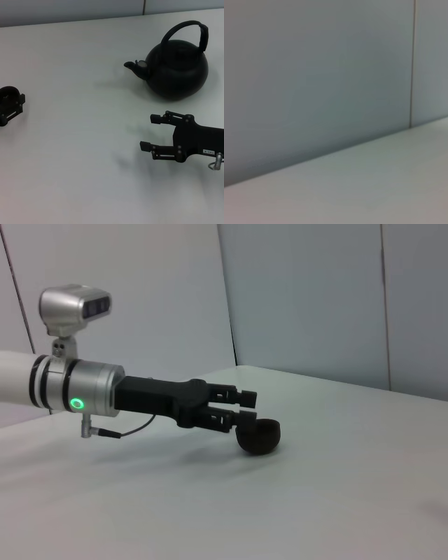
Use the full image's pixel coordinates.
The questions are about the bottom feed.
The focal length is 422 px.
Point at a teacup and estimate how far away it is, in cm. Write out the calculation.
Location: (259, 436)
Edges: (236, 436), (280, 436)
Size in pixels = 280 - 236 = 44 px
Actual size: about 4.8 cm
Distance = focal length * actual size / size in pixels = 422 * 4.8 / 44 = 46.0 cm
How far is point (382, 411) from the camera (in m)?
0.55
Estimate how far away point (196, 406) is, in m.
0.43
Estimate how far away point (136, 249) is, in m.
0.81
